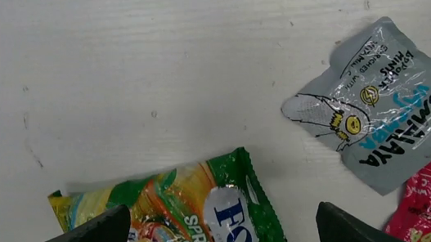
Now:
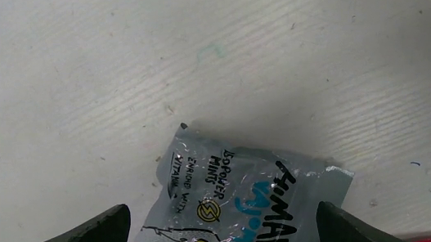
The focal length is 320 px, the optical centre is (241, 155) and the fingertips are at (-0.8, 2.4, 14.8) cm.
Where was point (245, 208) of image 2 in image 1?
[401, 103]
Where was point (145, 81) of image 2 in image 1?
out of view
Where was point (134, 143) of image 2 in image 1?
[324, 21]
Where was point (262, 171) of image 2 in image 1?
[426, 79]
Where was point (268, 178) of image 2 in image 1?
[429, 85]
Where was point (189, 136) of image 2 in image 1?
[389, 29]
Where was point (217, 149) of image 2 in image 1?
[402, 47]
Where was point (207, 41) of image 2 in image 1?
out of view
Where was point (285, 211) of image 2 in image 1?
[425, 117]
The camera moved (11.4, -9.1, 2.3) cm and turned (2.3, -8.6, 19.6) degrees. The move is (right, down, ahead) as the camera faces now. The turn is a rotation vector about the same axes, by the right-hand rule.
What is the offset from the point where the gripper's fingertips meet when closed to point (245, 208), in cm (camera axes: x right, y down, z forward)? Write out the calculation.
Match in image 1: (401, 103)
Lens distortion: small
With the camera's turn undone = (401, 103) rotated by (-2.3, 8.6, -19.6) degrees = (436, 49)
Parallax in x = 436 - 245 = 191 px
Pixels from centre = 436 - 241 = 195 px
Depth = (focal length · move right - pixels from centre · move ahead) / parallax = (320 · 11.4 - 195 · 2.3) / 191 = (3648 - 448.5) / 191 = 3199.5 / 191 = 16.8 cm
Right of the camera = (x - centre x) · depth / focal length = (245 - 241) · 16.8 / 320 = 0.2 cm
Down from the camera = (y - centre y) · depth / focal length = (208 - 155) · 16.8 / 320 = 2.8 cm
Offset = (right, down, depth) - fingertips = (0.2, 2.8, 16.8) - (-0.8, 2.4, 14.8) = (1.0, 0.4, 2.0) cm
Between the fingers? maybe
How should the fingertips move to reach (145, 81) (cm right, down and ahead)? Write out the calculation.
Match in image 1: out of view, so can't triangulate
Depth by eye ≈ 17.0 cm
Right of the camera = (x - centre x) · depth / focal length = (145 - 241) · 17.0 / 320 = -5.1 cm
Down from the camera = (y - centre y) · depth / focal length = (81 - 155) · 17.0 / 320 = -3.9 cm
Offset = (right, down, depth) - fingertips = (-5.1, -3.9, 17.0) - (-0.8, 2.4, 14.8) = (-4.3, -6.3, 2.2) cm
Between the fingers? no
